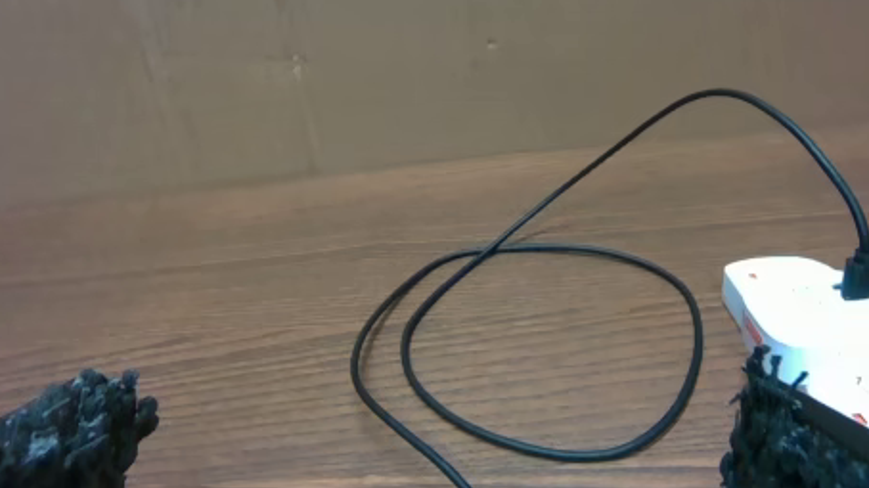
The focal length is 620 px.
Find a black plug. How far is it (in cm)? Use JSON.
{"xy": [860, 278], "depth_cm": 28.1}
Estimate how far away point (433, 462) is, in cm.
29.8
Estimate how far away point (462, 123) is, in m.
0.620
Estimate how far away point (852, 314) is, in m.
0.277
